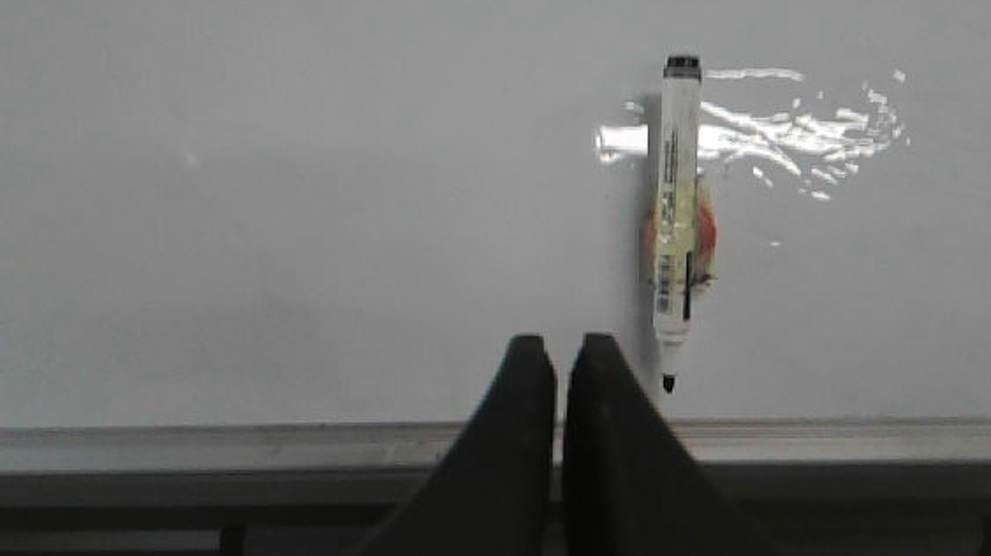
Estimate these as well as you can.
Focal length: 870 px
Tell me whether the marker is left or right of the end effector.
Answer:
right
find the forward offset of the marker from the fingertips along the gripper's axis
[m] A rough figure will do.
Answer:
0.21
